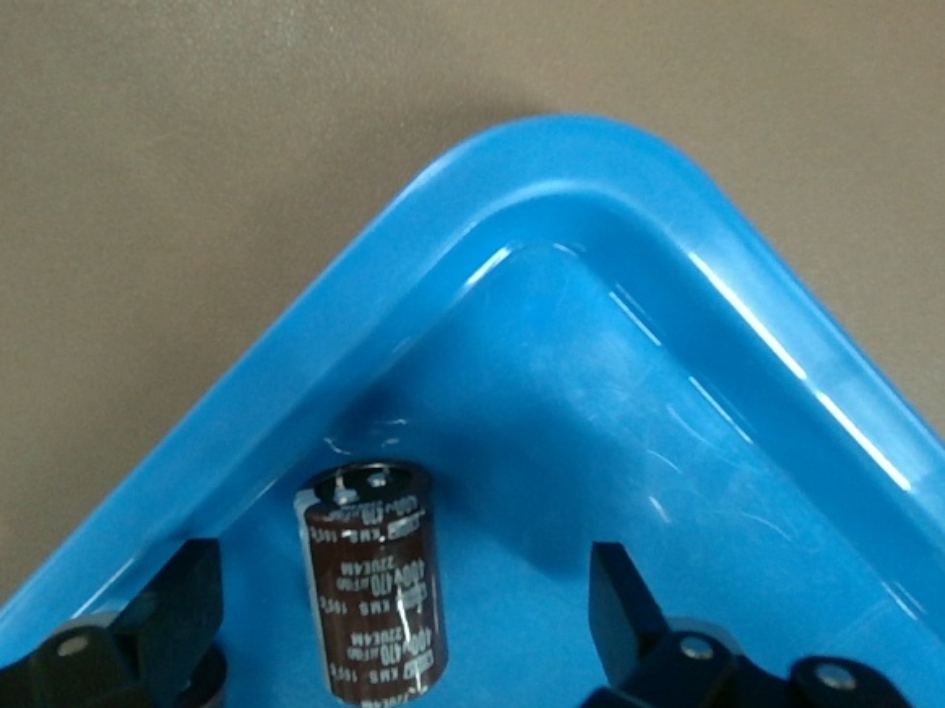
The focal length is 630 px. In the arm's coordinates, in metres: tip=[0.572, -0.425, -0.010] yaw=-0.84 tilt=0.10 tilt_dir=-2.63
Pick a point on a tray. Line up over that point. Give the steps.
Tray: at (572, 155)
Going straight down, the gripper lands at: (405, 576)
Offset right in the image ≈ 0.035 m
Offset up in the image ≈ 0.102 m
Image right, in the arm's axes = (cos(yaw), sin(yaw)) = (cos(-0.84), sin(-0.84)) = (0.667, -0.745)
Image up, in the arm's axes = (-sin(yaw), cos(yaw)) = (0.745, 0.667)
Move = offset right * image right + offset up * image up = 0.035 * (0.667, -0.745) + 0.102 * (0.745, 0.667) = (0.099, 0.042) m
Goal = tip + move = (0.572, -0.425) + (0.099, 0.042) = (0.671, -0.383) m
Length of the move = sqrt(0.099^2 + 0.042^2) = 0.108 m
Lined up before the move (within 0.02 m)? 0.108 >= 0.02, so no
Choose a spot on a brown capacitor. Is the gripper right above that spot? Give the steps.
Brown capacitor: at (377, 583)
Going straight down, the gripper lands at: (405, 576)
Offset right in the image ≈ -0.002 m
Offset up in the image ≈ 0.018 m
Image right, in the arm's axes = (cos(yaw), sin(yaw)) = (cos(-0.84), sin(-0.84)) = (0.667, -0.745)
Image up, in the arm's axes = (-sin(yaw), cos(yaw)) = (0.745, 0.667)
Move = offset right * image right + offset up * image up = -0.002 * (0.667, -0.745) + 0.018 * (0.745, 0.667) = (0.012, 0.013) m
Goal = tip + move = (0.572, -0.425) + (0.012, 0.013) = (0.584, -0.412) m
Length of the move = sqrt(0.012^2 + 0.013^2) = 0.018 m
Lined up (within 0.02 m)? 0.018 < 0.02, so yes
